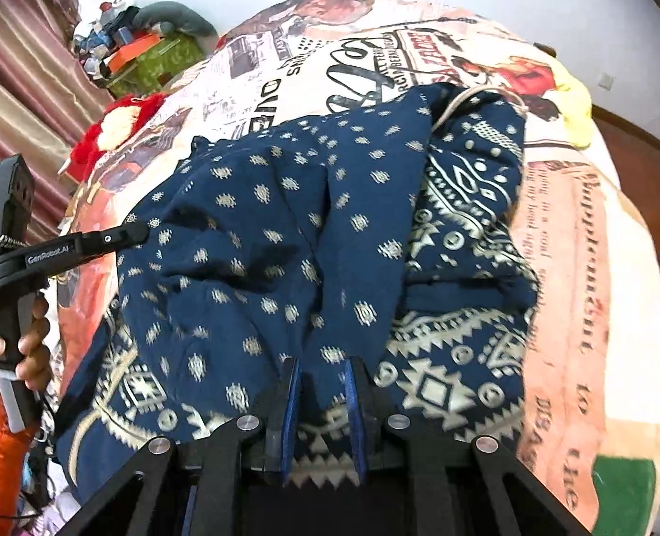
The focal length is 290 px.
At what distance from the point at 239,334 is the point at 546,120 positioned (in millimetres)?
386

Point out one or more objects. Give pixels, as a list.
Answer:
- newspaper-print bedspread (577, 273)

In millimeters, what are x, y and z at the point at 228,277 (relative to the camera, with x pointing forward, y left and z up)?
(153, 55, -5)

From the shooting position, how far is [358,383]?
0.10m

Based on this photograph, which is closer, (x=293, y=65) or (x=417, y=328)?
(x=417, y=328)

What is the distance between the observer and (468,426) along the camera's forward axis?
0.10 meters

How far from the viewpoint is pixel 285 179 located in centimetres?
18.0

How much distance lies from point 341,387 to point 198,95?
0.61m

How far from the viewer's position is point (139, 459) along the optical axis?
0.05 meters

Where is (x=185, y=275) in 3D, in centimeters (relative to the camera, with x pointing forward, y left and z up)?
(15.4, 8.3, -0.3)

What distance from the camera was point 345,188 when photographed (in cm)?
17.1

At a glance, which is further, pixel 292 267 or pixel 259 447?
pixel 292 267

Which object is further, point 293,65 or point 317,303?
point 293,65

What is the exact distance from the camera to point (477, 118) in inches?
8.57

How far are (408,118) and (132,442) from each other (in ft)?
0.88

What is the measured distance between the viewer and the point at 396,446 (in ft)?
0.23

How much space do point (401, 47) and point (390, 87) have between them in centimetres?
9.9

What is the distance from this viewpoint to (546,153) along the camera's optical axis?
18.9cm
